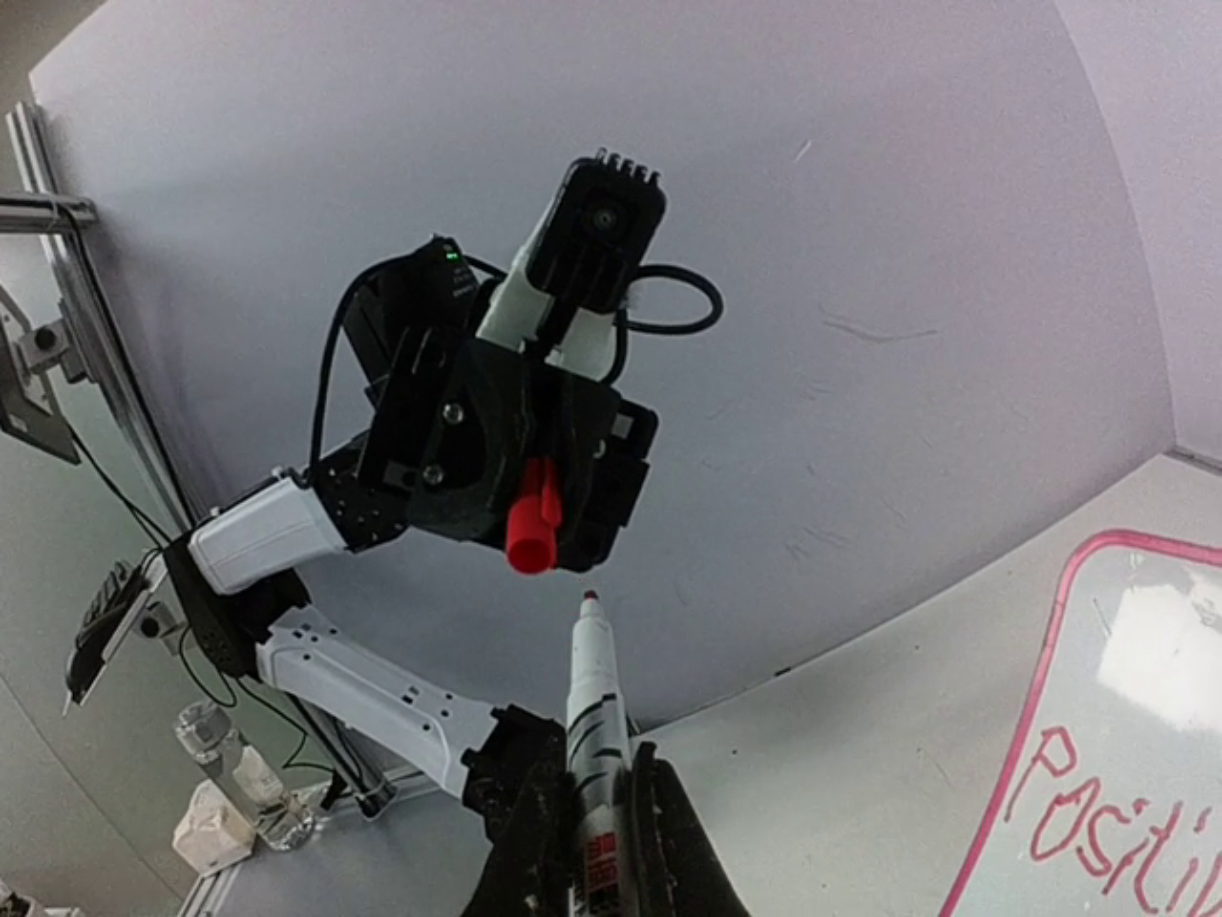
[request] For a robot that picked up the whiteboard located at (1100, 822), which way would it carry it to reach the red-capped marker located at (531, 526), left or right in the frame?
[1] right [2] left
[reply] 2
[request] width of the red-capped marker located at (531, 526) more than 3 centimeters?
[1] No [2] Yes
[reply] 1
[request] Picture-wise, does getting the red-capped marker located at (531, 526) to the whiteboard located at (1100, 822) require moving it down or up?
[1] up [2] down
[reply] 2
